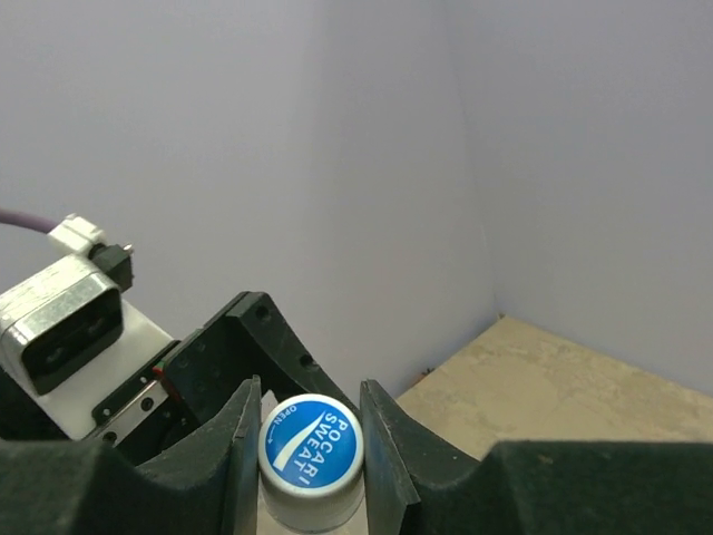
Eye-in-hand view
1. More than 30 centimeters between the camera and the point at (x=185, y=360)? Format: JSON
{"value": false}
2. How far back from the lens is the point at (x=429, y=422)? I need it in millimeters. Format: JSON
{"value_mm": 845}
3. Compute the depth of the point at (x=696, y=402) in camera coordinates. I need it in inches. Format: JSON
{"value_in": 29.1}
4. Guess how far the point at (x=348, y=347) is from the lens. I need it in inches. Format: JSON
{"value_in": 33.9}
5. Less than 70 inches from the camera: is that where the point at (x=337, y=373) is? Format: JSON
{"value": true}
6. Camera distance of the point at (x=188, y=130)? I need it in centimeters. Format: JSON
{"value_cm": 63.0}
